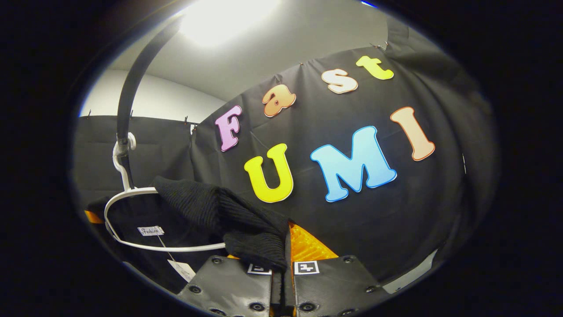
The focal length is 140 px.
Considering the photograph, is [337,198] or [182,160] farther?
[182,160]

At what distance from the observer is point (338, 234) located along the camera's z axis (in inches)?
21.98

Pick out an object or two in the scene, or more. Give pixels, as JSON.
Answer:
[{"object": "black knit sweater", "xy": [211, 207]}, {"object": "white hanger", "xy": [131, 193]}]

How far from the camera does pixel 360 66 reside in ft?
1.940

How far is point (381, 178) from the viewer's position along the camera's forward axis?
0.510m

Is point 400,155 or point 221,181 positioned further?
point 221,181

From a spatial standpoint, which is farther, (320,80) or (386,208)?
(320,80)

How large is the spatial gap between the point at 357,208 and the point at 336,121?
49.1cm

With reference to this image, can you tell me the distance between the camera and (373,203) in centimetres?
51.4

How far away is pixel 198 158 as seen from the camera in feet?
3.389

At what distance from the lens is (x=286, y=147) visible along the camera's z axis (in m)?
0.759

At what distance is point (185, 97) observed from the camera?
1958mm

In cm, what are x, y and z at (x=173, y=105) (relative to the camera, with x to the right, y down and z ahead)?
(-191.2, -112.7, 171.9)

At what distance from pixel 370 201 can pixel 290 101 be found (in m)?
0.762

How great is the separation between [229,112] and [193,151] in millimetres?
506

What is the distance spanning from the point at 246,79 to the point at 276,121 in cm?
221.2

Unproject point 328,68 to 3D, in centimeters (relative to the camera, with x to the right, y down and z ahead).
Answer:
(30.3, -68.9, 69.1)

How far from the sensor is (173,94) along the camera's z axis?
174.9 cm
